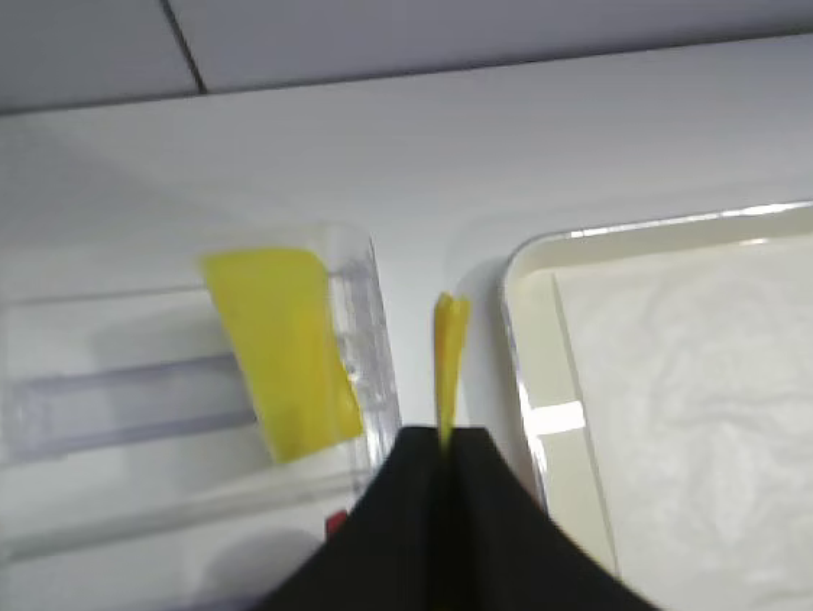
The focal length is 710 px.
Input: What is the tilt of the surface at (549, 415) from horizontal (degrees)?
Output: 2
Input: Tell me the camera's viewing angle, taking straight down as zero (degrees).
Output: 17
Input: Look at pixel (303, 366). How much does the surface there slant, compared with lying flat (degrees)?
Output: 61
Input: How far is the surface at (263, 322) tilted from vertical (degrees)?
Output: 64
